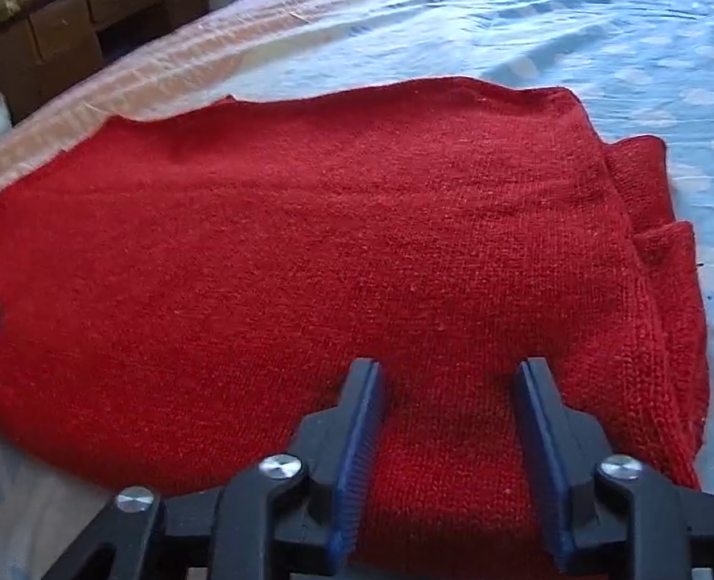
<question>how far apart the spot at pixel x=492, y=427 and the spot at pixel x=404, y=254
Use inches. Digits only.</question>
<answer>2.7</answer>
<question>If you measured straight from the spot at pixel x=488, y=449 to the spot at pixel x=463, y=352 with a ruler, what would you get in inches? Digits only.</question>
<answer>1.2</answer>
<question>I'd like the distance from the camera to the spot at pixel x=463, y=352. Use inches. Digits only.</question>
<answer>5.0</answer>
<question>Give me the range from the camera to the spot at pixel x=90, y=71. Use inches. Digits only.</question>
<answer>59.0</answer>
<question>Does the spot at pixel x=421, y=338 appear deeper in the image than the spot at pixel x=492, y=427? True or false?</question>
<answer>True.</answer>
<question>What depth does the camera see the spot at pixel x=404, y=254 at in inches? Digits only.</question>
<answer>6.3</answer>
